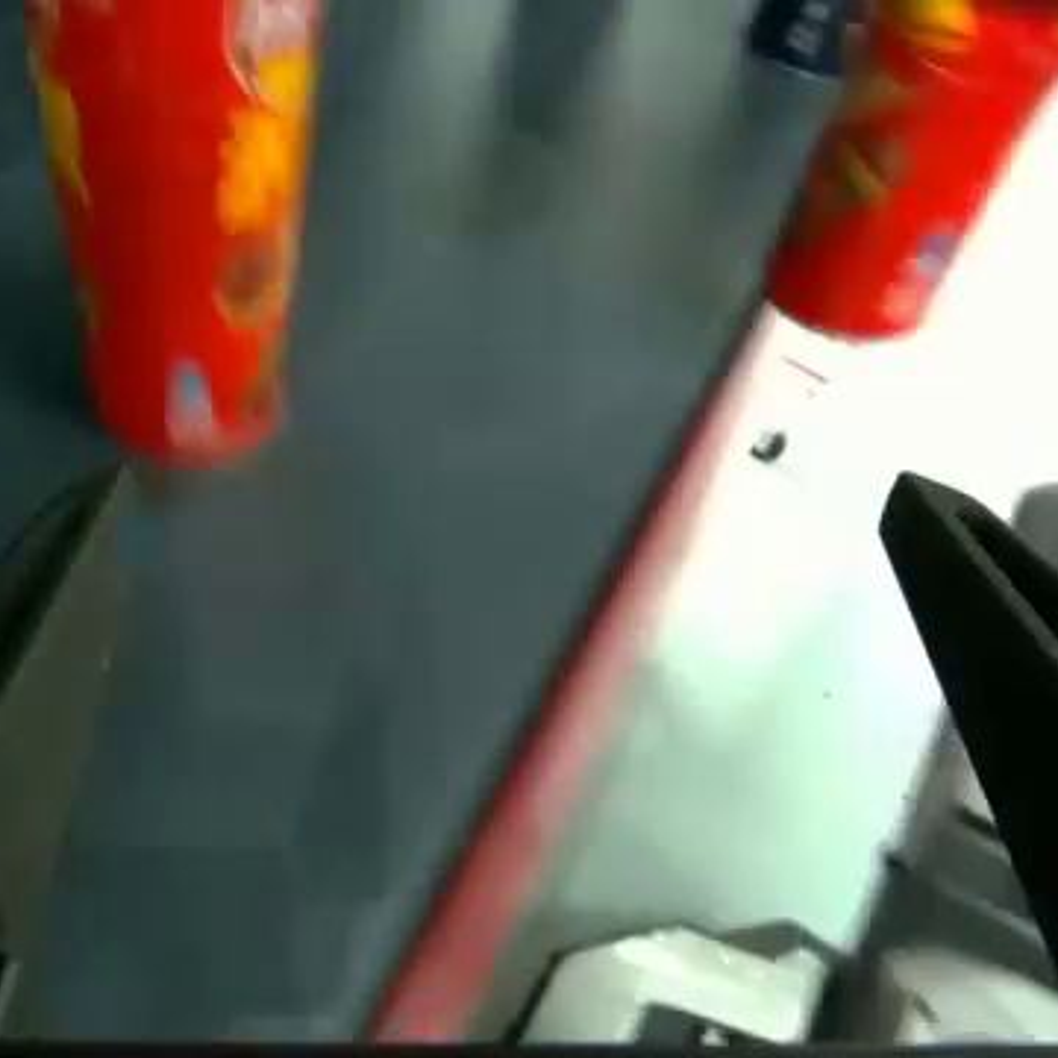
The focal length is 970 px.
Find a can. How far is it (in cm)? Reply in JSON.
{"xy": [174, 83], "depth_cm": 19.6}
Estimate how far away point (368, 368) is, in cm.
36.0
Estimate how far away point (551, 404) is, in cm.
36.5
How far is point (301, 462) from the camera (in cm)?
33.4
